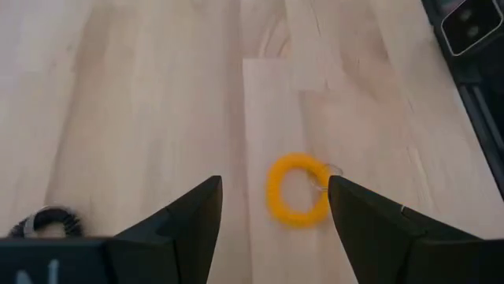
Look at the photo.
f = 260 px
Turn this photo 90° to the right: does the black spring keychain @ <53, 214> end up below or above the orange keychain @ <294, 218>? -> Above
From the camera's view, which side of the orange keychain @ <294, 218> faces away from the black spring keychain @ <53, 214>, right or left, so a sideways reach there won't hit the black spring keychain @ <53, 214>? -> Right
